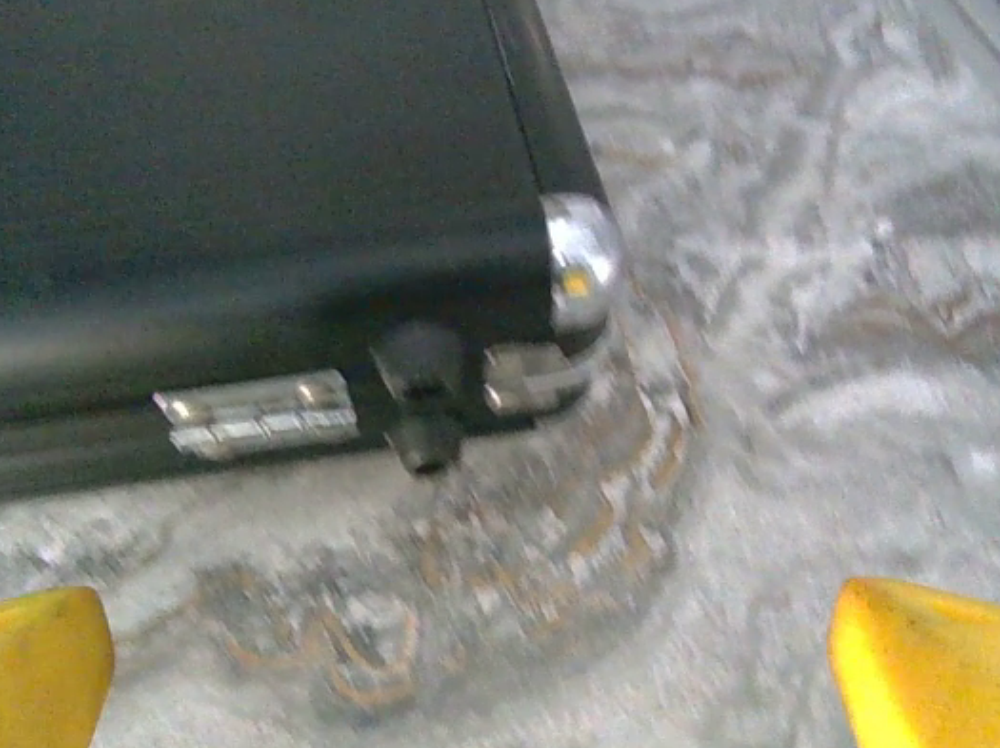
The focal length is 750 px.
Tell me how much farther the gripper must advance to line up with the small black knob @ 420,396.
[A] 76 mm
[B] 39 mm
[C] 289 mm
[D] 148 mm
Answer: B
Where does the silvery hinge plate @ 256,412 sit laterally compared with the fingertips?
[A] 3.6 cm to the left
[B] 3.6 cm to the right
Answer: A
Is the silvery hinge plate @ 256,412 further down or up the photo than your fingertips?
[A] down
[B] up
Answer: B
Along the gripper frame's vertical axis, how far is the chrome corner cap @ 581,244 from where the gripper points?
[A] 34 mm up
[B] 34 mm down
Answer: A
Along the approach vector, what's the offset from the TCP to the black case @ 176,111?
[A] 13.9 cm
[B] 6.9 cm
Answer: B
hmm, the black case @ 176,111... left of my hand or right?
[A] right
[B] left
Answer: B
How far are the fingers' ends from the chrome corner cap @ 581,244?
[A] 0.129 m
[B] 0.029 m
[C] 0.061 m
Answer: C
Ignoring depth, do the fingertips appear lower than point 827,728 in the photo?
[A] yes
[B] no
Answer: B
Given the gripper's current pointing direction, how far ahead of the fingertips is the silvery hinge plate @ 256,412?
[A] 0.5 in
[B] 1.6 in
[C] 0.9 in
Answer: B
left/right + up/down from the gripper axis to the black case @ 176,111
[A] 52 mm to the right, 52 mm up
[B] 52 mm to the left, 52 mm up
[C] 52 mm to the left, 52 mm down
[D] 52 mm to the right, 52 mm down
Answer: B
